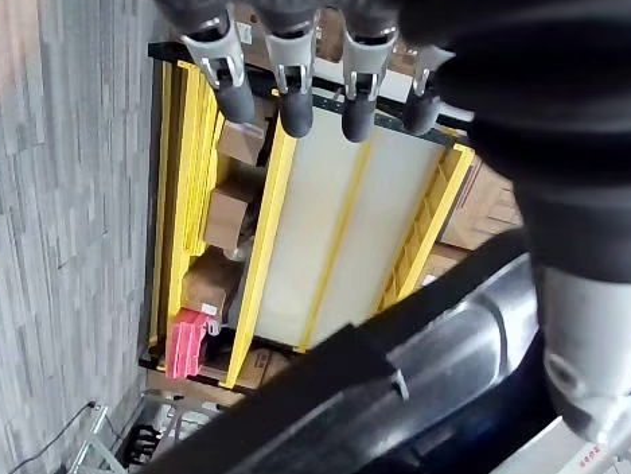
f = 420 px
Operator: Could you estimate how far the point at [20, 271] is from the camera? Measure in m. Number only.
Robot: 1.244
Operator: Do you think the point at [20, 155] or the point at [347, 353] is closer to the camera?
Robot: point at [347, 353]
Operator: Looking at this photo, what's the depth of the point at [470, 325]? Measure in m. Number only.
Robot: 0.194
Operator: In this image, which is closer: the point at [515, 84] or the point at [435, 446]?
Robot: point at [515, 84]
